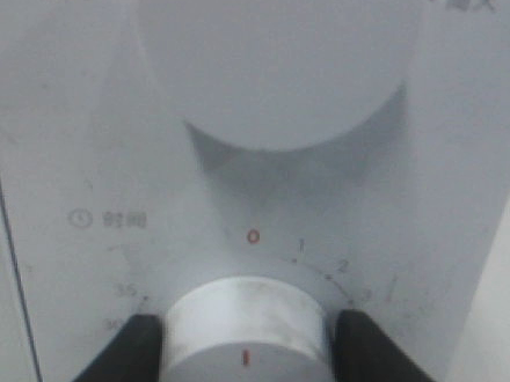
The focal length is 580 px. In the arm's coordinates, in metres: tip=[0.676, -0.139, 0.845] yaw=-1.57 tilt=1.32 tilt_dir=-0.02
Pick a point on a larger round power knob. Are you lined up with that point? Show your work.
Larger round power knob: pixel (276, 42)
Spot straight below the gripper: (241, 354)
Gap right in the image ≈ -0.001 m
Gap up in the image ≈ -0.008 m, ignoring height (the point only appears above the landing spot because of the viewpoint)
Image right, in the arm's axes = (cos(yaw), sin(yaw)) = (cos(-1.57), sin(-1.57)) = (0.001, -1.000)
Image up, in the arm's axes = (-sin(yaw), cos(yaw)) = (1.000, 0.001)
Move = gap right × image right + gap up × image up = -0.001 × (0.001, -1.000) + (-0.008) × (1.000, 0.001) = (-0.008, 0.001) m
Target = tip + move = (0.676, -0.139) + (-0.008, 0.001) = (0.668, -0.138) m
Distance to move = √((-0.008)² + 0.001²) = 0.008 m
Lined up (within 0.02 m)? 0.008 < 0.02, so yes
